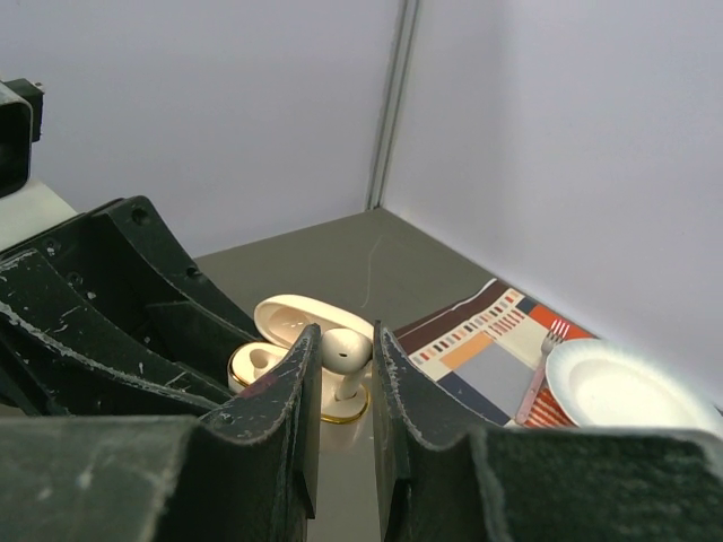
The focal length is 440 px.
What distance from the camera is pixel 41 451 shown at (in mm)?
33

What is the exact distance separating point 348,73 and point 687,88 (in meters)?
0.51

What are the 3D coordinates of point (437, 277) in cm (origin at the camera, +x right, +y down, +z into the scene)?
(13.1, 0.4, 75.9)

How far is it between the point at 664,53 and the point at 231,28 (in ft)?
1.88

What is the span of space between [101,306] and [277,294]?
1.565 ft

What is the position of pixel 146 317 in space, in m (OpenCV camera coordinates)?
(-0.094, 0.019, 0.192)

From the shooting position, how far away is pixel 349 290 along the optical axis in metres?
0.69

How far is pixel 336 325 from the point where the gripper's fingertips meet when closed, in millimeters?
14

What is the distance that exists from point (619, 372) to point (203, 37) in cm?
71.4

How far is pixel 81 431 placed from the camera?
0.03 meters

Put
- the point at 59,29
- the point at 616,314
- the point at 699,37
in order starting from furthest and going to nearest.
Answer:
the point at 616,314, the point at 699,37, the point at 59,29

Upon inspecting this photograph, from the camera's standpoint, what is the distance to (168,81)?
1.932 feet

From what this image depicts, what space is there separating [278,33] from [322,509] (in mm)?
726

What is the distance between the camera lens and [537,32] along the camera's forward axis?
659 millimetres

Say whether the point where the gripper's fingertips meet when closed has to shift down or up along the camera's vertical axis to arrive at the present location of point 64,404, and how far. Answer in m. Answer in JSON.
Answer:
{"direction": "down", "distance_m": 0.026}

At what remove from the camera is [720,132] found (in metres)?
0.54

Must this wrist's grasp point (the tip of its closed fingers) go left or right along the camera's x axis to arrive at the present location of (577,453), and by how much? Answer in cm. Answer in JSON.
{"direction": "right", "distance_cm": 2.0}

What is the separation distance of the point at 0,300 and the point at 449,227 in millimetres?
802

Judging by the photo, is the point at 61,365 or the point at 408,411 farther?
the point at 61,365

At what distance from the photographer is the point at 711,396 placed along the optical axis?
62.2 centimetres

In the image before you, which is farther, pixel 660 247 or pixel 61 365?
pixel 660 247

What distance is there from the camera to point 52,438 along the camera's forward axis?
0.109 ft

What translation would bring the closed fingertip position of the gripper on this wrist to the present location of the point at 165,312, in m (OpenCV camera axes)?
(-0.079, -0.004, 0.037)

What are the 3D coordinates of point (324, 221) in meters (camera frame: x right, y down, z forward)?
(-0.077, -0.112, 0.937)

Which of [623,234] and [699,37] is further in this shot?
[623,234]

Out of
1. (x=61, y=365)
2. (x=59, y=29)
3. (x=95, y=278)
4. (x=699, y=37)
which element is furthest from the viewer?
(x=699, y=37)

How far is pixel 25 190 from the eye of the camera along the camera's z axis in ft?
0.55
